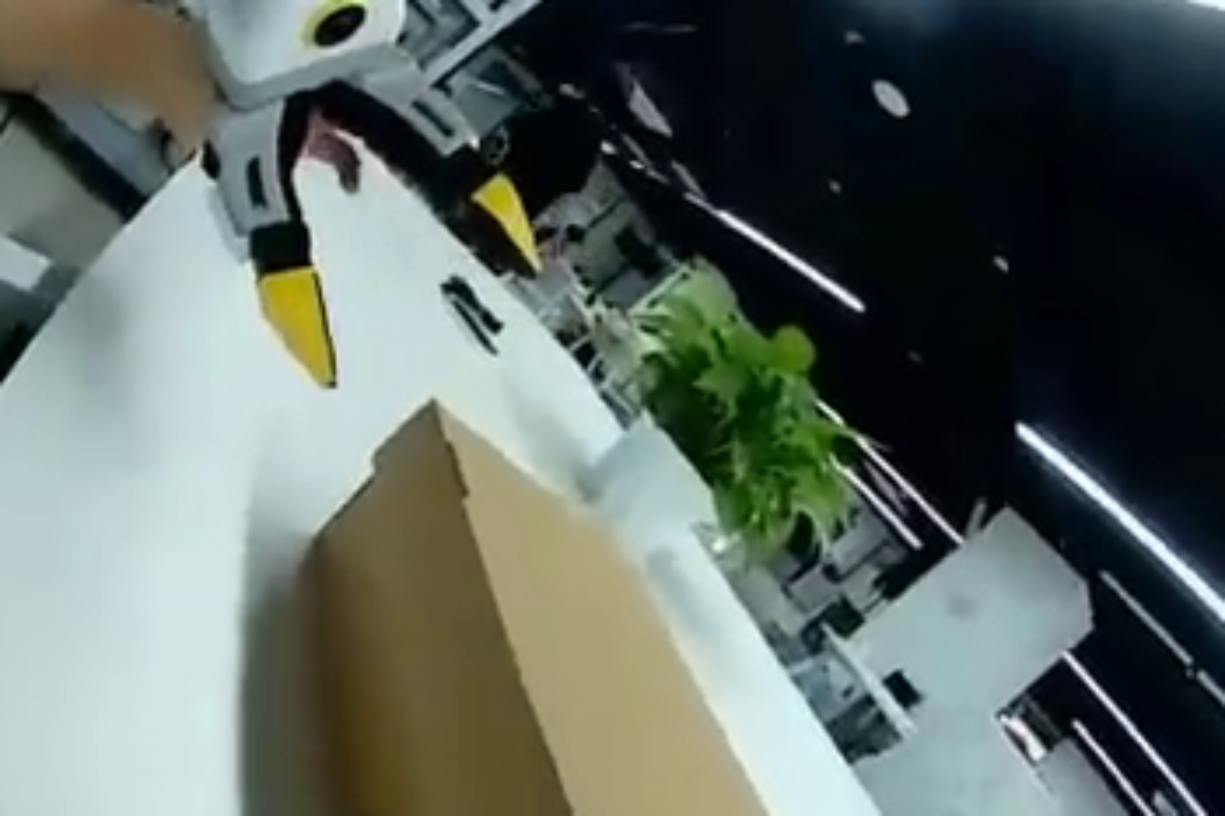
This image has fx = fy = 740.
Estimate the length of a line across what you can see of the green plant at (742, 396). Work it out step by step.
True span ~ 36.8 cm
Endpoints: (674, 295), (832, 530)
Span in pixels = sqrt((832 - 674)**2 + (530 - 295)**2) = 283 px
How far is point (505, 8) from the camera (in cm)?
181.4
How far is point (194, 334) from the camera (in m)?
0.34
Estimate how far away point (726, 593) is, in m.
1.38
